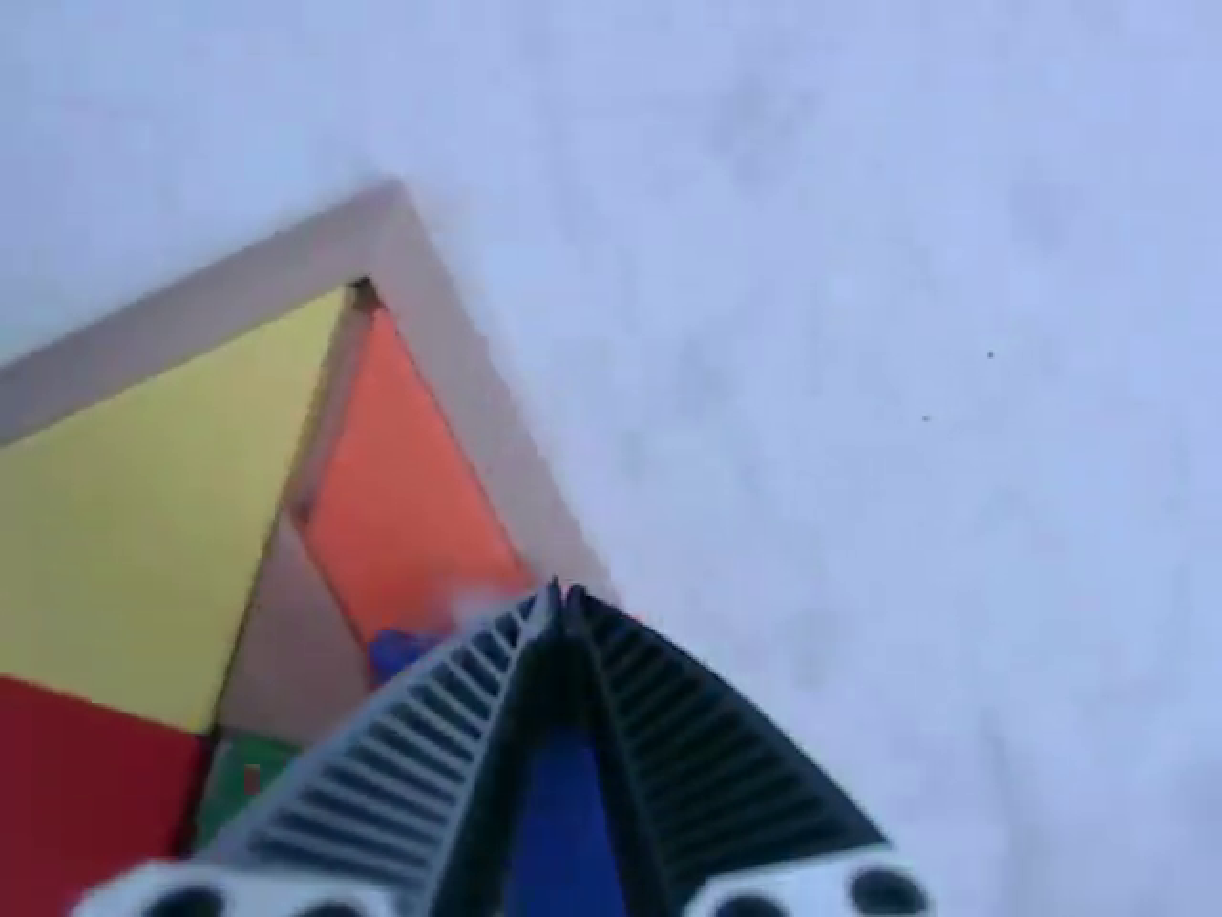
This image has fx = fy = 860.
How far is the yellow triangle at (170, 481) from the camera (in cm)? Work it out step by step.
True size: about 3.5 cm
Opposite edges: (29, 436), (274, 515)
Size in the image = sqrt((274 - 29)^2 + (515 - 436)^2) = 257 px
Distance = focal length * true size / size in the image = 860 * 3.5 / 257 = 11.7 cm
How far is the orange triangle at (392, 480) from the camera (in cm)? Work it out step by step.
True size: about 2.5 cm
Opposite edges: (302, 529), (459, 444)
Size in the image = sqrt((459 - 302)^2 + (529 - 444)^2) = 179 px
Distance = focal length * true size / size in the image = 860 * 2.5 / 179 = 12.0 cm
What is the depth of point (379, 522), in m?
0.122
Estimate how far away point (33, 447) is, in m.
0.119
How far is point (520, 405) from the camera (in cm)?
13.1
